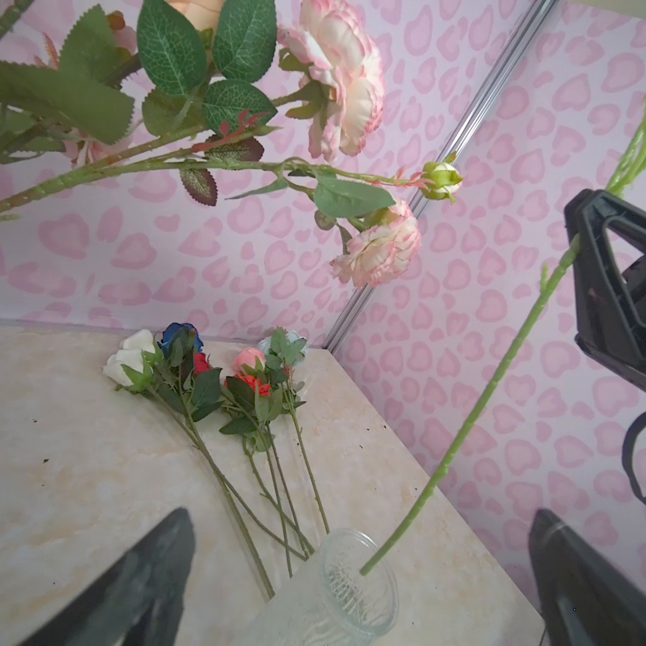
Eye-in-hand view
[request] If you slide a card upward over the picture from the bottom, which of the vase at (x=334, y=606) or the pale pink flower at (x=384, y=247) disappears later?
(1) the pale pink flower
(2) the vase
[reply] (1) the pale pink flower
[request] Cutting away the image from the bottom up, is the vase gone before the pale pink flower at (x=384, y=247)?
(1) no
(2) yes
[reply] (2) yes
